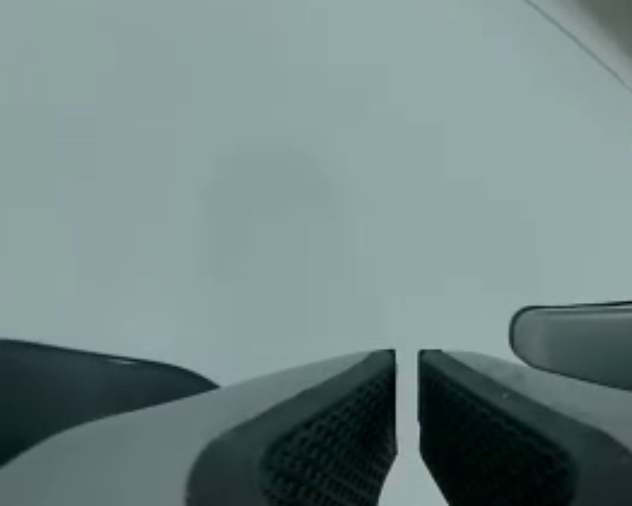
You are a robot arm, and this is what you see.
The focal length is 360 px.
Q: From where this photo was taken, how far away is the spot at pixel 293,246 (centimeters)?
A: 54.0
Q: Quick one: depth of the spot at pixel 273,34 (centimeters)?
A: 54.9
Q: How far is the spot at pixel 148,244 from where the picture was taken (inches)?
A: 18.3
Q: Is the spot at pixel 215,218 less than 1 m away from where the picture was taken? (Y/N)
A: Y
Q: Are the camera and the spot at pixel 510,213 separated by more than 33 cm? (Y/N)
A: Y
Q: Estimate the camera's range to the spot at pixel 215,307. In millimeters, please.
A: 491
